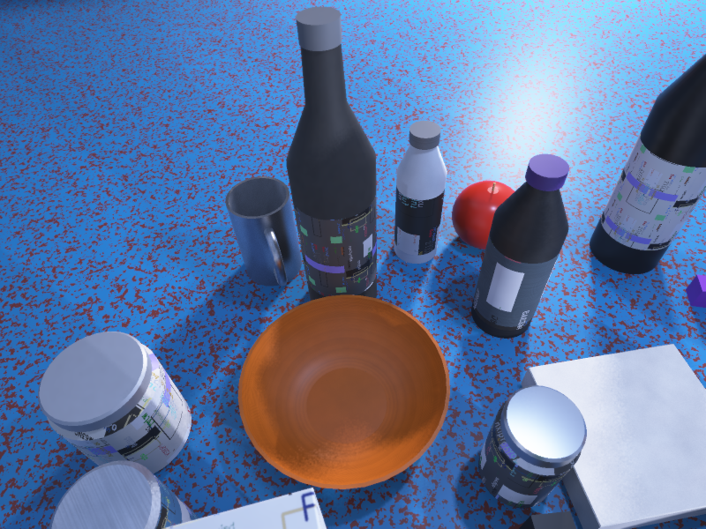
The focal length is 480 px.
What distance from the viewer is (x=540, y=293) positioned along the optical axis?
0.45 metres

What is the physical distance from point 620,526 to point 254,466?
296 millimetres

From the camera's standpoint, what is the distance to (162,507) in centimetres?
29.8

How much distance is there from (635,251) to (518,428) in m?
0.30

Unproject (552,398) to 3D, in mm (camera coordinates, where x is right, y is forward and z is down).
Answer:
(142, 343, 95)

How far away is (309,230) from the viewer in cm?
42.9

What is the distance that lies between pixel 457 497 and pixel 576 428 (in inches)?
5.02

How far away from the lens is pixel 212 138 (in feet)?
2.50

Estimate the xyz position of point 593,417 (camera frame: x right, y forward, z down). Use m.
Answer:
(0.203, 0.408, 0.129)

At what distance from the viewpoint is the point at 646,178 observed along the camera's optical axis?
0.47 m

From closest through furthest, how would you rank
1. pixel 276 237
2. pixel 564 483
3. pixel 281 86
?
pixel 564 483
pixel 276 237
pixel 281 86

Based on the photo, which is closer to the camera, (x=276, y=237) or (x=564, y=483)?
(x=564, y=483)

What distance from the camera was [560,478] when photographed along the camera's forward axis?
0.34 m

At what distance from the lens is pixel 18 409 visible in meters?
0.47

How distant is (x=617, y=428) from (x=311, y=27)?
15.38 inches

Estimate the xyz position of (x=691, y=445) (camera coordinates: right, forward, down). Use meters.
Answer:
(0.273, 0.389, 0.146)

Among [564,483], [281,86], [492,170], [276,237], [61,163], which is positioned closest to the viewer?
[564,483]

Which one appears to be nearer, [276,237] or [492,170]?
[276,237]

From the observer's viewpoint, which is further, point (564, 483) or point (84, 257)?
point (84, 257)

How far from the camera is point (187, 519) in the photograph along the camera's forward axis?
340 mm

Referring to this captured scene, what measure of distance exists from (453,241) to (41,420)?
1.561 ft

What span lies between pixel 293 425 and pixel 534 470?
20.9 cm

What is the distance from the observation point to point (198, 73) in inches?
35.62
